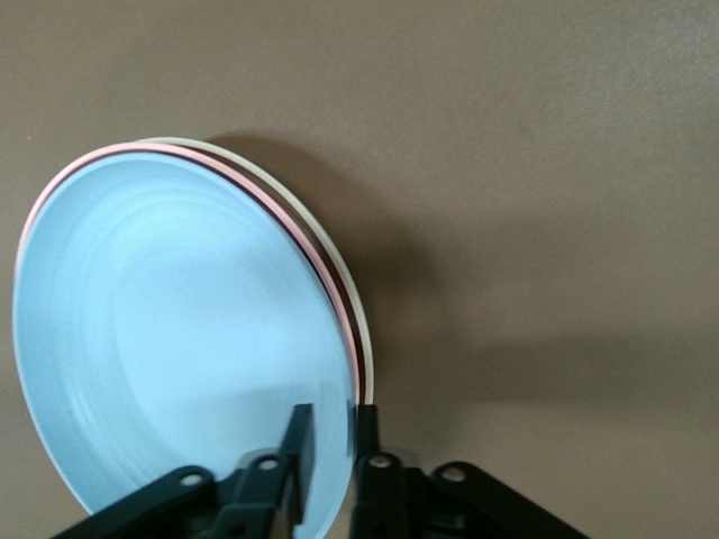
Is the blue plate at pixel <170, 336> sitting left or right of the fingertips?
left
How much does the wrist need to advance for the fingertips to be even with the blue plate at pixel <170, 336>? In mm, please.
approximately 56 millimeters
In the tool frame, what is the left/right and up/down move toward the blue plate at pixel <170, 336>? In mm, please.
85 millimeters to the left, 21 millimeters up
